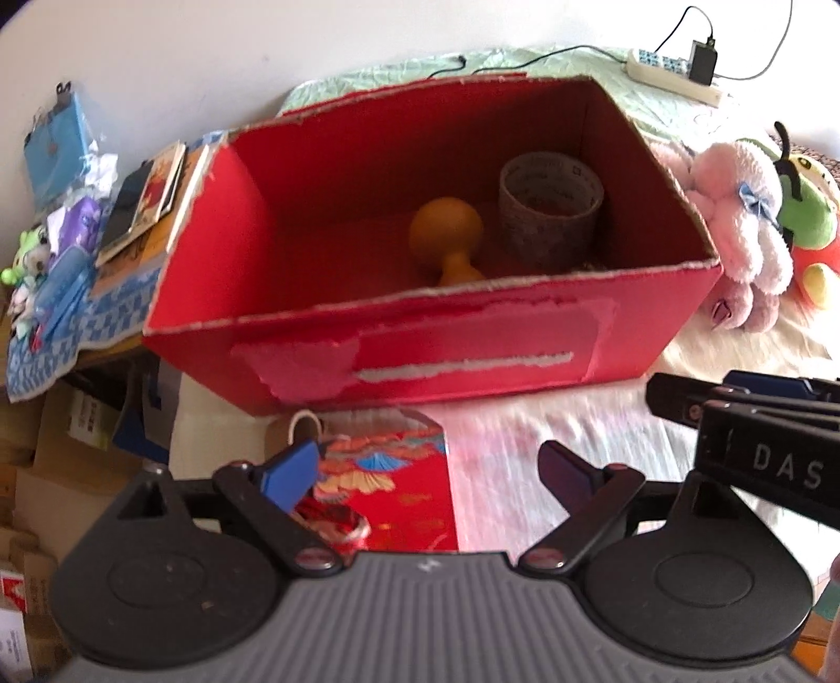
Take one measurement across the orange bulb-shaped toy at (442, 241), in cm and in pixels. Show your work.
Actual span ≈ 5.2 cm
Edge pixels: (409, 242), (479, 241)
Span in pixels = √((479 − 409)² + (242 − 241)²) = 70 px
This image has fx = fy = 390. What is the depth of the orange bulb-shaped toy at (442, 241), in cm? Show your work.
Depth = focal length × actual span / span in pixels = 390 × 5.2 / 70 = 29.0 cm
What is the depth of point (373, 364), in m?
0.20
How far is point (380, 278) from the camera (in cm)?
31.8
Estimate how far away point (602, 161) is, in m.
0.25
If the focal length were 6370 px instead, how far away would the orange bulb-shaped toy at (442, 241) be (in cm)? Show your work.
Depth = focal length × actual span / span in pixels = 6370 × 5.2 / 70 = 473.2 cm
